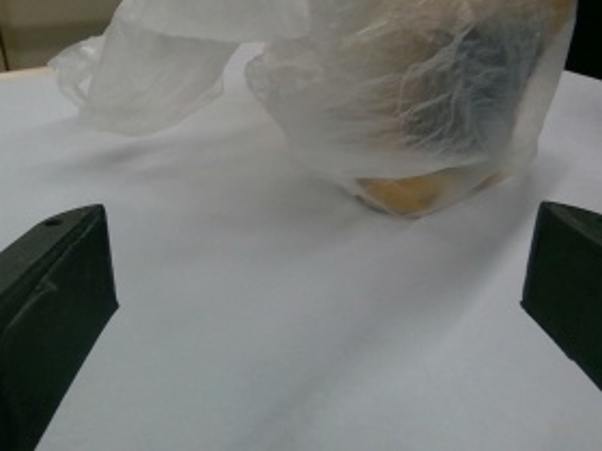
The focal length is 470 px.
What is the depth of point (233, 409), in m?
0.172
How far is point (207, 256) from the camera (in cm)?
24.0
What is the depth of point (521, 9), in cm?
21.7
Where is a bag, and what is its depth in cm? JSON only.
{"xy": [377, 54], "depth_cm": 16.9}
